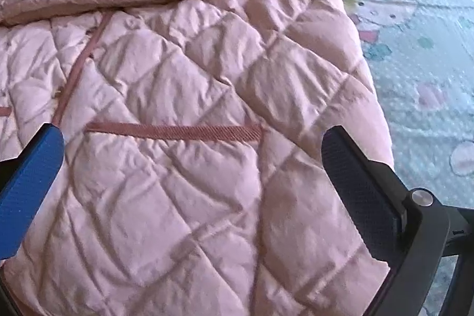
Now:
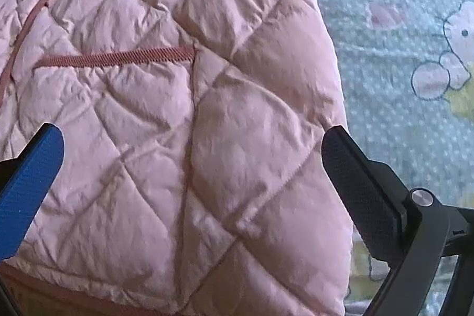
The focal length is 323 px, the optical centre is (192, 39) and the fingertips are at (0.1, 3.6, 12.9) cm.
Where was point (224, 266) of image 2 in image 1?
out of view
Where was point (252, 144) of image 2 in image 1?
[322, 228]
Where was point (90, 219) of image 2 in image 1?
[166, 293]
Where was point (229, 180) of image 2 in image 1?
[302, 259]
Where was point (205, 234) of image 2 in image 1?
[278, 305]
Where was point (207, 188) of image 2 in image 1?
[280, 266]
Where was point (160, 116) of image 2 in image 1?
[233, 197]
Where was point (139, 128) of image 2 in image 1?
[211, 207]
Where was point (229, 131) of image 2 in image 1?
[302, 215]
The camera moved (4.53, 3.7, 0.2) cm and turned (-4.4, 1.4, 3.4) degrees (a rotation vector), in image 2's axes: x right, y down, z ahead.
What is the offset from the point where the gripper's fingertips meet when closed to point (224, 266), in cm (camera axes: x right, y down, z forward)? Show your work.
Same point in image 1: out of view, so can't triangulate
Depth: about 12.3 cm
Right of the camera: about 1.5 cm
Down from the camera: about 10.6 cm
From the fingertips = (right, down, depth) - fingertips = (1.5, 10.6, 12.3) - (0.1, 3.6, 12.9) = (1.4, 7.0, -0.6) cm
Is that point where the fingertips would close? no
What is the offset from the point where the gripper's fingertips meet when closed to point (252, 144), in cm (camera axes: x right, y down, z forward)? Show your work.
Same point in image 1: (322, 228)
Lens distortion: too large to triangulate
Depth: about 15.9 cm
Right of the camera: about 3.1 cm
Down from the camera: about 5.5 cm
From the fingertips = (right, down, depth) - fingertips = (3.1, 5.5, 15.9) - (0.1, 3.6, 12.9) = (3.0, 1.9, 3.0) cm
Is that point where the fingertips would close? no
